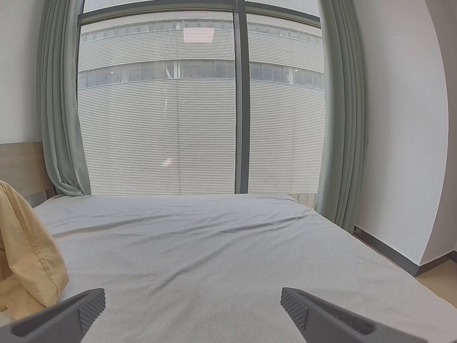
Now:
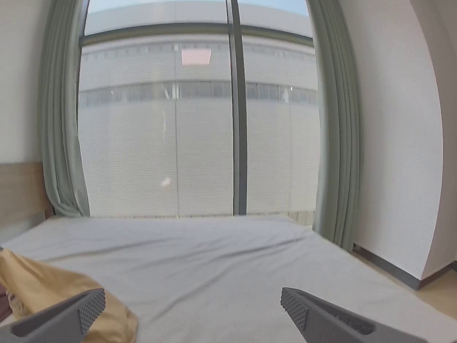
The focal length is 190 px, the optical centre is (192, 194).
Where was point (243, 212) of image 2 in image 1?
[245, 191]
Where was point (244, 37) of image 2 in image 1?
[249, 17]
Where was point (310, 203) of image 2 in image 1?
[313, 184]
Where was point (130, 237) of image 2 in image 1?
[131, 215]
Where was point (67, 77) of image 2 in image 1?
[67, 56]
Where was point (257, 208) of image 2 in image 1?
[259, 188]
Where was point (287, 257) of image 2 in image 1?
[288, 235]
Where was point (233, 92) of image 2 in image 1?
[237, 73]
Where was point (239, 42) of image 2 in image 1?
[243, 21]
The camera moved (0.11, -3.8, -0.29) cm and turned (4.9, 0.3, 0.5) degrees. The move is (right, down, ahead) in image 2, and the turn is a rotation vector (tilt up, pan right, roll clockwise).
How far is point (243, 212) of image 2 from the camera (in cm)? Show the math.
Match in image 1: (245, 191)
Lens distortion: small
Corrected for the turn = (245, 191) rotated by (-4.9, -0.3, -0.5) degrees = (244, 207)
Parallax in y = 207 - 212 = -5 px, too small to triangulate
Depth by eye ≈ 150.7 cm
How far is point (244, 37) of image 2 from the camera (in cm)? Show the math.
Match in image 1: (249, 17)
Lens distortion: too large to triangulate
Depth by eye ≈ 134.8 cm
